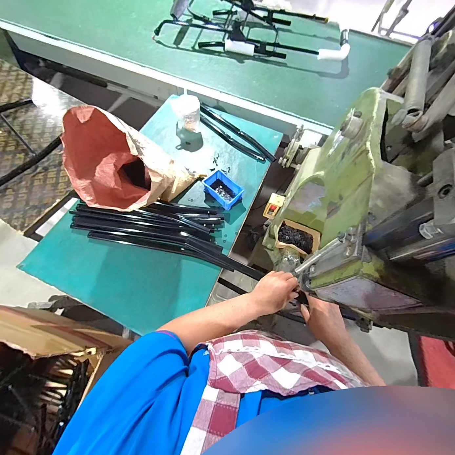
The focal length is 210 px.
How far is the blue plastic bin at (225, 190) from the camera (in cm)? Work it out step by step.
Edge pixels: (207, 177), (237, 203)
True span ≈ 15.6 cm
Span in pixels = √((237 − 207)² + (203 − 177)²) = 40 px
Depth = focal length × true span / span in pixels = 210 × 15.6 / 40 = 81.9 cm
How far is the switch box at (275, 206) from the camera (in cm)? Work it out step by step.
Edge pixels: (279, 194), (267, 218)
True span ≈ 10.4 cm
Span in pixels = √((279 − 267)² + (218 − 194)²) = 27 px
Depth = focal length × true span / span in pixels = 210 × 10.4 / 27 = 80.9 cm
